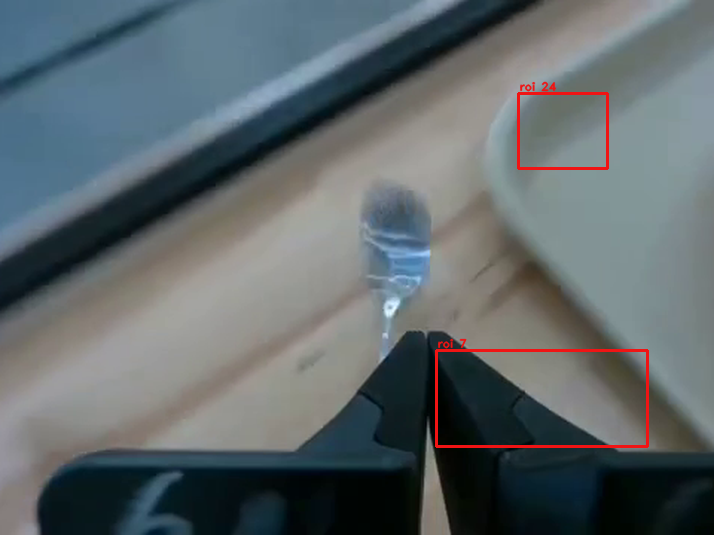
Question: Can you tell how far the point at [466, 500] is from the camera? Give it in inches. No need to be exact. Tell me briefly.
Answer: Somewhere near 3 inches.

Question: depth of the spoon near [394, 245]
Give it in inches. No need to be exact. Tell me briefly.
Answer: Estimated at 10 inches.

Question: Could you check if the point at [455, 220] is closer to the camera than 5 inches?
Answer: No.

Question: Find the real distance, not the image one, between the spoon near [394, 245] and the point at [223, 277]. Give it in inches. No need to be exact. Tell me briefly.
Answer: approx 3 inches

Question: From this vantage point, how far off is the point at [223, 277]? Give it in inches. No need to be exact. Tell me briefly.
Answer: About 10 inches from the camera.

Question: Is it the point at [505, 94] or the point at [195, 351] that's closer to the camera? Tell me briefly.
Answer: The point at [195, 351].

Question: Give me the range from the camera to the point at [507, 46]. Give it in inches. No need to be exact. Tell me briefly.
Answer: I'd estimate 12 inches.

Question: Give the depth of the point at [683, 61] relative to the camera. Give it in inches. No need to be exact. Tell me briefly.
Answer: The point at [683, 61] sits about 11 inches away.

